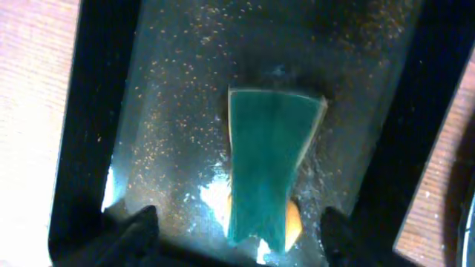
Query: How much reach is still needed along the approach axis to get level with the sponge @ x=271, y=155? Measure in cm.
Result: 4.1
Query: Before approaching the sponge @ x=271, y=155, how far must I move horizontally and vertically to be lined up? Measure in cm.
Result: right by 1.8, then up by 0.5
